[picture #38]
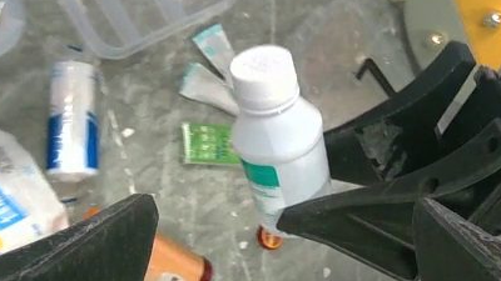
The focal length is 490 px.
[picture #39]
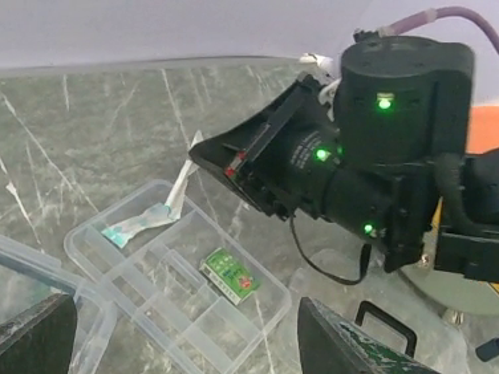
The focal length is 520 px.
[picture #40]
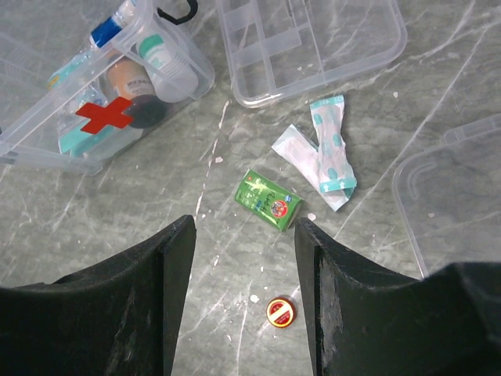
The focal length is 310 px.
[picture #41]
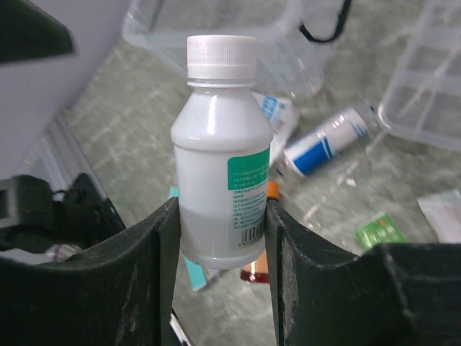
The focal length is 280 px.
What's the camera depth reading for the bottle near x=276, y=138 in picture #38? The camera depth at the bottle near x=276, y=138 in picture #38 is 21.9 centimeters.
